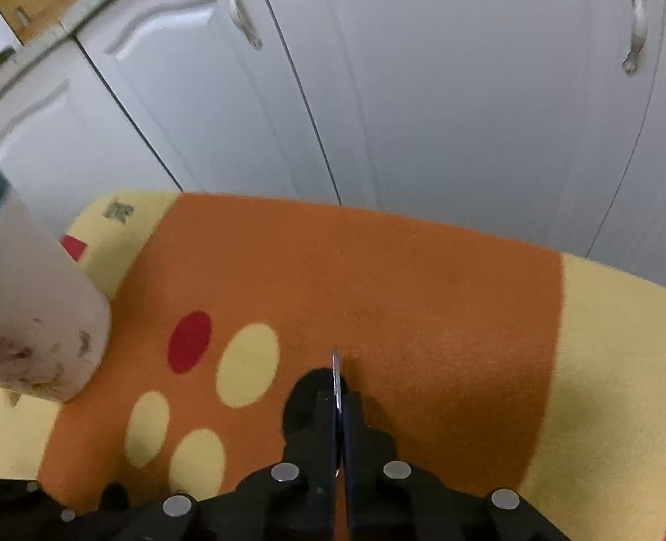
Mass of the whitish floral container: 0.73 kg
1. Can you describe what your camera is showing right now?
I'm looking down at an orange and yellow patterned surface with oval spots, with a row of pale cabinet doors behind it. A whitish container with a floral pattern is at the left edge. My dark gripper is at the bottom, and a thin, shiny metal object is between its jaws.
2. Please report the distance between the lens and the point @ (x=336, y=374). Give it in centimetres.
12.5 cm
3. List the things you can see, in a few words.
Patterned cloth, floral container, cabinets, thin metal object, gripper
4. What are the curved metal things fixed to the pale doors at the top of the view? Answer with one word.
Handles
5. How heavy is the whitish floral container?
0.73 kg
